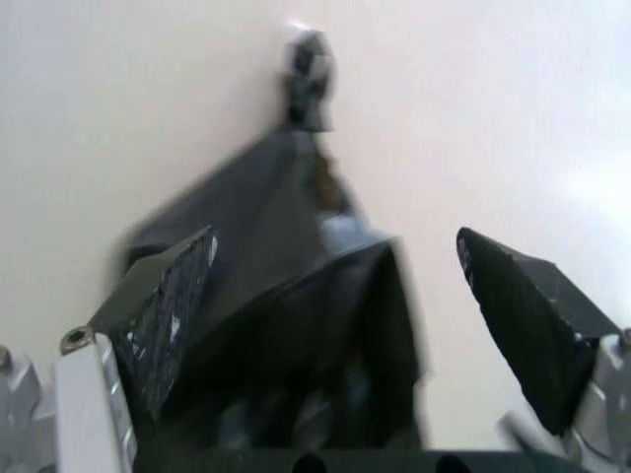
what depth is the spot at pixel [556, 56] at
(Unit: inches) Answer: 23.6
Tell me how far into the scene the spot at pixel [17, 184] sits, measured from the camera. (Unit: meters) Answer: 0.234
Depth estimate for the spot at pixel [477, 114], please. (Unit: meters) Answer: 0.537
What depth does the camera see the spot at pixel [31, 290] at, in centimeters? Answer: 24.7
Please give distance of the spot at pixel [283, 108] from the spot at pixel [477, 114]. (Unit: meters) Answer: 0.364
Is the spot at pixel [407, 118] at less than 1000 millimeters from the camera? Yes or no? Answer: yes
